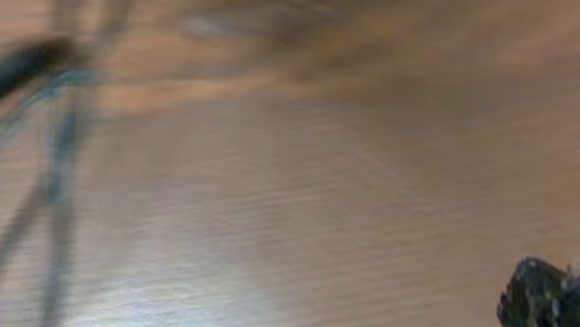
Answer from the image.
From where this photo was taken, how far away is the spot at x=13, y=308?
That's 10.3 inches.
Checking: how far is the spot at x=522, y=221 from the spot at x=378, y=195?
Looks like 2.8 inches.
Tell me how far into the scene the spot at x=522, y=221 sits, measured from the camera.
Maybe 11.1 inches.
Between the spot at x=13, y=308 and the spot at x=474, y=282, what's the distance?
approx 9.2 inches
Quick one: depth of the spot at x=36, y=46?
10.7 inches.
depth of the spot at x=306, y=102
I'd estimate 11.0 inches.
